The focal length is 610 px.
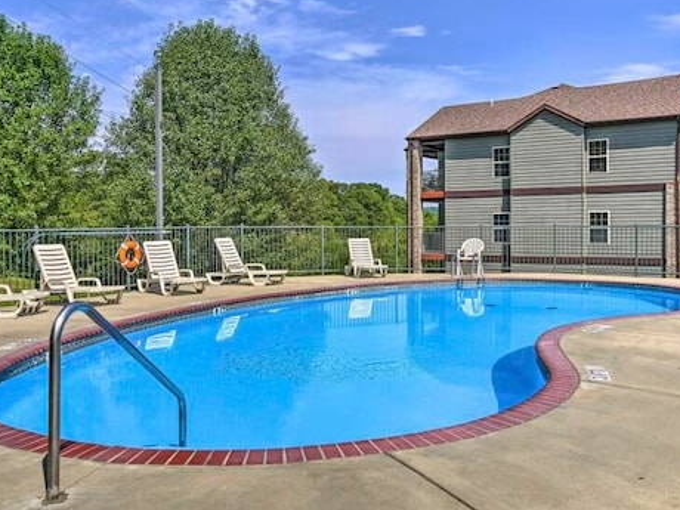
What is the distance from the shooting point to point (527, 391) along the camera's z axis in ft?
19.7

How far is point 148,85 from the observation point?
1028 inches

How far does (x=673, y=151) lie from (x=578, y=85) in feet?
18.2

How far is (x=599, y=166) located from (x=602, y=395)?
1851 cm

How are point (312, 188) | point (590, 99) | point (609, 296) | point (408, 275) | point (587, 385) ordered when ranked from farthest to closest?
point (312, 188), point (590, 99), point (408, 275), point (609, 296), point (587, 385)

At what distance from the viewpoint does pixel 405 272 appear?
18888mm

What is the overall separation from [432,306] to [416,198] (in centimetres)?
1245

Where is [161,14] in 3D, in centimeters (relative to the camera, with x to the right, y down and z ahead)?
(-714, -969, 2460)

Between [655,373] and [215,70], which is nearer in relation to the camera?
[655,373]

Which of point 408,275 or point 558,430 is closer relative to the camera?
point 558,430

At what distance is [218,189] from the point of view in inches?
997

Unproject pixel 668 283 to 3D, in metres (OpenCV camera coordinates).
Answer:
(7.78, 0.66, 14.01)

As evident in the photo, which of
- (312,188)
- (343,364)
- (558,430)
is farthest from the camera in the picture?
(312,188)

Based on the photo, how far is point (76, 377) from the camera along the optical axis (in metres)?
6.91

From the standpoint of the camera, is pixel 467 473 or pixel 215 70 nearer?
pixel 467 473

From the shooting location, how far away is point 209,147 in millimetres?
24313

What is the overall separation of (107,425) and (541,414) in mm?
3655

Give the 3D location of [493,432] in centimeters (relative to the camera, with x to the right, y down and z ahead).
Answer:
(95, 110, 373)

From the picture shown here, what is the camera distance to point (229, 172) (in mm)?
25440

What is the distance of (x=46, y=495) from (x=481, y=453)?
2.21 m

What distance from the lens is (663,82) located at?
21468 mm

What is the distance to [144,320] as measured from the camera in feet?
30.8

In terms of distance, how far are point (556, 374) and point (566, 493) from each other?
245 cm
